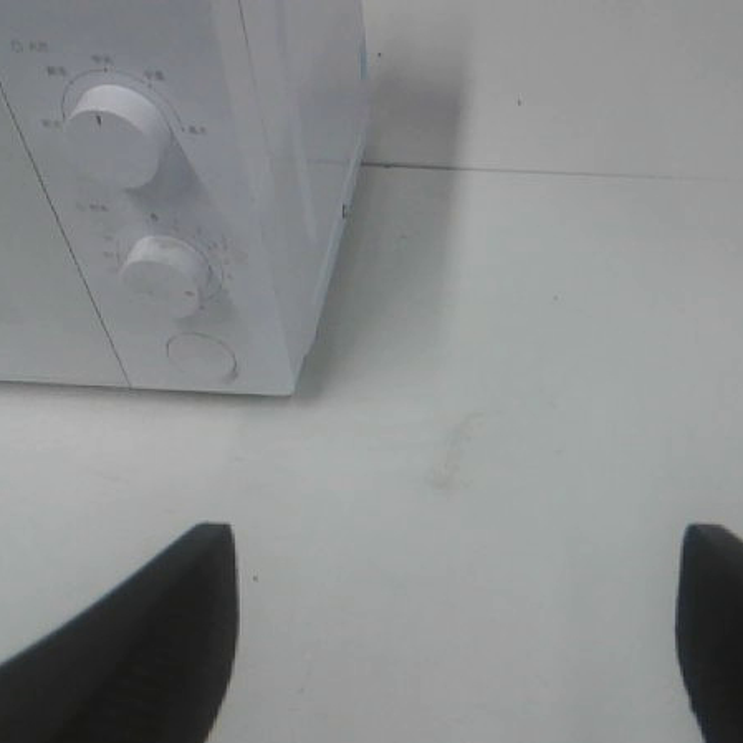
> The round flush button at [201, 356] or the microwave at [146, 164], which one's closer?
the microwave
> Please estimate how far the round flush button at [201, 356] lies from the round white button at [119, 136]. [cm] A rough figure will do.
around 14 centimetres
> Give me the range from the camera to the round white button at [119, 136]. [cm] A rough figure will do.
around 32 centimetres
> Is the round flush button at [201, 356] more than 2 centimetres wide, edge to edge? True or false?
true
